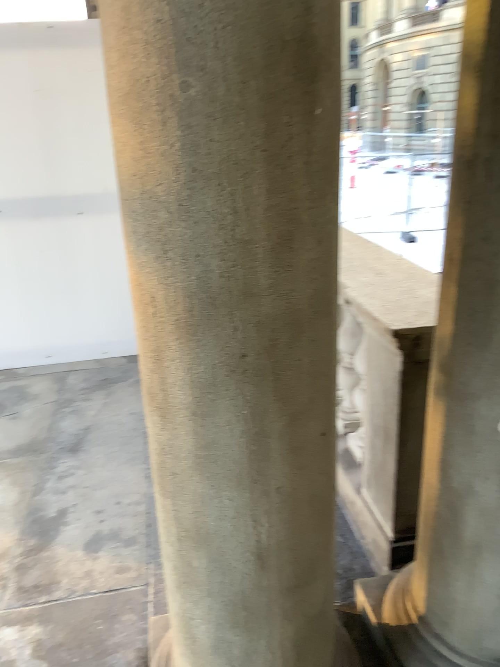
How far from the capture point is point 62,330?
380cm

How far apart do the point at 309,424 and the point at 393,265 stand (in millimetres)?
1099

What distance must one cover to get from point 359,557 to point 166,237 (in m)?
1.50

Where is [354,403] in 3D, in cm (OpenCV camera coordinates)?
(44, 32, 229)

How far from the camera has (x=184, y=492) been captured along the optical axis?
1085 millimetres

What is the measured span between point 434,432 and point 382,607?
2.19 feet

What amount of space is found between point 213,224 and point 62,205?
9.69 ft

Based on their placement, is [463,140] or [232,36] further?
[463,140]

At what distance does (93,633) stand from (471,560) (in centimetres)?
121

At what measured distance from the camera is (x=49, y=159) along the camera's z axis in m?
3.41

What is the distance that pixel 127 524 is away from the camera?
2.26 metres

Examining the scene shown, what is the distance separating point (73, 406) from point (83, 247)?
1069 mm

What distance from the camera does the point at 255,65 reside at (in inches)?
31.3

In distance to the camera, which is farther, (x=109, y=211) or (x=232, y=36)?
(x=109, y=211)

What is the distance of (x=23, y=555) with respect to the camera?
7.02 feet

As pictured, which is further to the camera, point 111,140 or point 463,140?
point 463,140

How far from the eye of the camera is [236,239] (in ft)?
2.89

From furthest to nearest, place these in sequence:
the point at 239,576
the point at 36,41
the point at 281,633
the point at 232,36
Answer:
the point at 36,41
the point at 281,633
the point at 239,576
the point at 232,36

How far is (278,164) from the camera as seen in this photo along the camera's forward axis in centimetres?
86

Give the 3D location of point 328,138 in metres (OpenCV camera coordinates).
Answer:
(0.13, -0.31, 0.91)

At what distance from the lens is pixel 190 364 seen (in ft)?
3.18

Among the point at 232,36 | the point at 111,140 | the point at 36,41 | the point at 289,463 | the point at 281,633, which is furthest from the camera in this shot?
the point at 36,41

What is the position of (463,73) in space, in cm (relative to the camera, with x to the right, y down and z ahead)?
(41, -48, 105)
